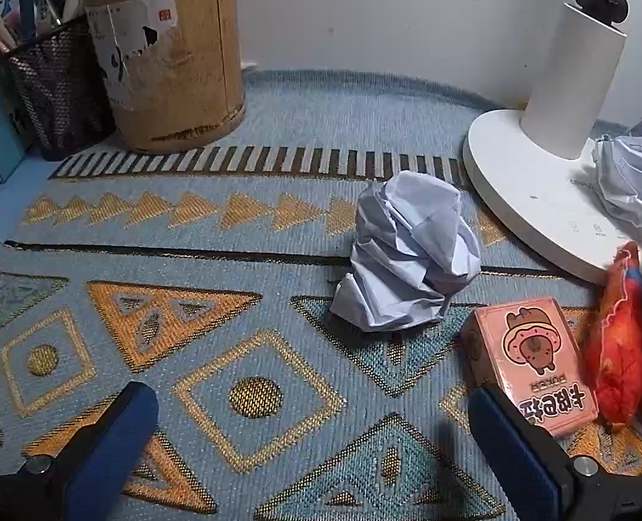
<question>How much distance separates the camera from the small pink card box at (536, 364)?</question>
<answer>Roughly 0.115 meters.</answer>
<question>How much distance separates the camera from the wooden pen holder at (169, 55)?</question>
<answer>Roughly 0.167 meters.</answer>
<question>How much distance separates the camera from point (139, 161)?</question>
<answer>Roughly 0.213 meters.</answer>
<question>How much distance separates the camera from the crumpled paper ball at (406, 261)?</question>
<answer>Roughly 0.126 meters.</answer>
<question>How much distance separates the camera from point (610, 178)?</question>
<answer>Roughly 0.162 meters.</answer>
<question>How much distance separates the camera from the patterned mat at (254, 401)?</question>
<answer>Roughly 0.125 meters.</answer>
